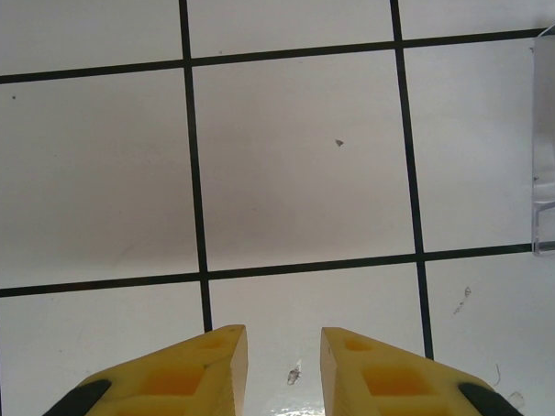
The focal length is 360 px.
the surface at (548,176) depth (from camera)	6.6in
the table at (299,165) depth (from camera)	6.6in
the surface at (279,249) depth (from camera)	6.6in
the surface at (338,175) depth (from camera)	6.6in
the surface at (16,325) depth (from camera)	6.6in
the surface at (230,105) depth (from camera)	6.7in
